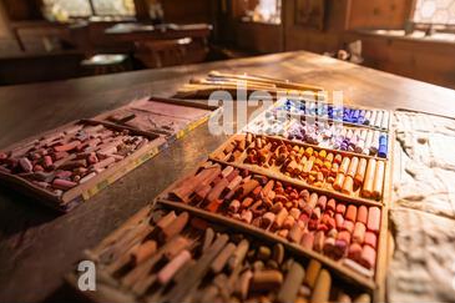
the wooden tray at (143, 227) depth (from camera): 333 millimeters
